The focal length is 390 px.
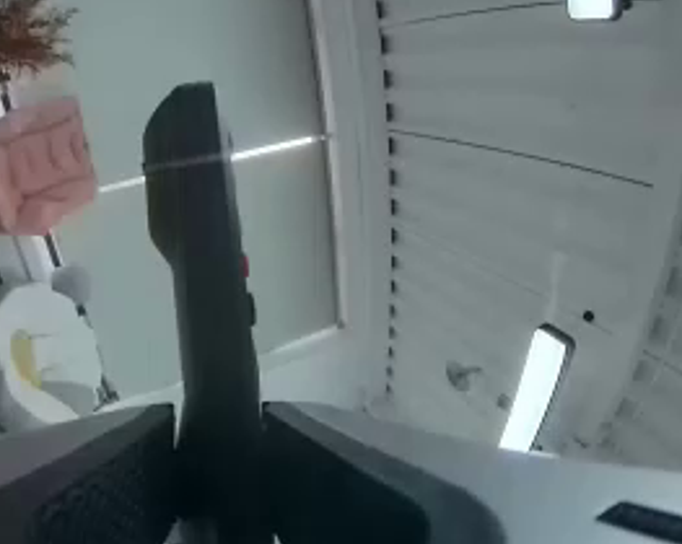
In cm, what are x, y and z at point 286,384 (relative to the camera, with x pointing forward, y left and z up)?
(335.7, 43.8, -97.6)

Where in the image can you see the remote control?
[193,229]

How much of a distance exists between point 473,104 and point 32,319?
2.75 meters

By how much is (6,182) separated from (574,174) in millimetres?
2620

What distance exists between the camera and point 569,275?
6.594ft

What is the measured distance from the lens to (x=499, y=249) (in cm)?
237.1

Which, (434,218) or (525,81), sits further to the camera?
(434,218)

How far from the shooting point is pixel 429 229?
285.8 cm

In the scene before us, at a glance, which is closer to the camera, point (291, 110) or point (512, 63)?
point (512, 63)

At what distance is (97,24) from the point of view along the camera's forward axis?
62.63 inches

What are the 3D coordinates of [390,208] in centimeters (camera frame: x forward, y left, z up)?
(300.4, -37.8, 47.0)

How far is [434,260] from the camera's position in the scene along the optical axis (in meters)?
2.90

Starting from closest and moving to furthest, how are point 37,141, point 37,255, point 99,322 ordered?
point 37,141 → point 37,255 → point 99,322

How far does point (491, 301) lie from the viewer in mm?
2529

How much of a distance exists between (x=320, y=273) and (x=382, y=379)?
1355 millimetres

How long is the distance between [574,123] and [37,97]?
276.5 cm

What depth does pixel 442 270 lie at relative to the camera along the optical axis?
2.86 m

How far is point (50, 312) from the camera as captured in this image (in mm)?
1811
